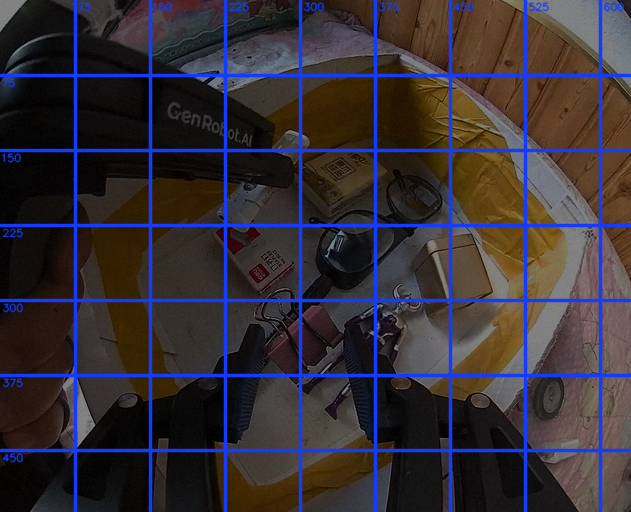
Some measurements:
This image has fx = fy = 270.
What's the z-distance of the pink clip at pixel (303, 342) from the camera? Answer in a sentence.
Measured from the camera, the pink clip at pixel (303, 342) is 117 millimetres away.
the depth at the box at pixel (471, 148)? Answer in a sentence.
The box at pixel (471, 148) has a depth from the camera of 194 millimetres.
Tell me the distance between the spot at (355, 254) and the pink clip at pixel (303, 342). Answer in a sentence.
The direct distance between the spot at (355, 254) and the pink clip at pixel (303, 342) works out to 113 millimetres.
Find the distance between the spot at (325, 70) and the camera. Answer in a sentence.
In camera coordinates, the spot at (325, 70) has a depth of 177 millimetres.
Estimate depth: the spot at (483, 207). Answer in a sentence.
The distance between the lens and the spot at (483, 207) is 216 millimetres.
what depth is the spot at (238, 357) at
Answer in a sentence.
Judging by eye, the spot at (238, 357) is 89 millimetres from the camera.
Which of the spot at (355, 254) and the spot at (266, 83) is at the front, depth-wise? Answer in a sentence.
The nearer to the camera, of the spot at (355, 254) and the spot at (266, 83), is the spot at (266, 83).
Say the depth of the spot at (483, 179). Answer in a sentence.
Seen from the camera, the spot at (483, 179) lies at a depth of 201 millimetres.
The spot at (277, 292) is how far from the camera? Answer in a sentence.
The estimated depth of the spot at (277, 292) from the camera is 218 millimetres.
